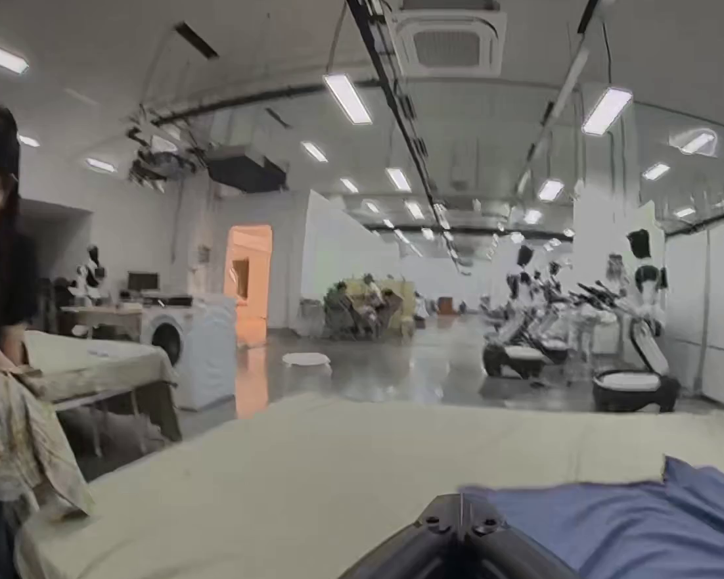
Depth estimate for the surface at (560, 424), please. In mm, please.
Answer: 1010 millimetres.
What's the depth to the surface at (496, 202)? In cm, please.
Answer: 855 centimetres.
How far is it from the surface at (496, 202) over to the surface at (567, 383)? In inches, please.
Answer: 236 inches.
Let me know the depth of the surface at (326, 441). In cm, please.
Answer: 94 centimetres.
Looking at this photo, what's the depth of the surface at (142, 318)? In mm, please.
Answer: 2686 millimetres.
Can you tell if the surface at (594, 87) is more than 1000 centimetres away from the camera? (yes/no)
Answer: No.
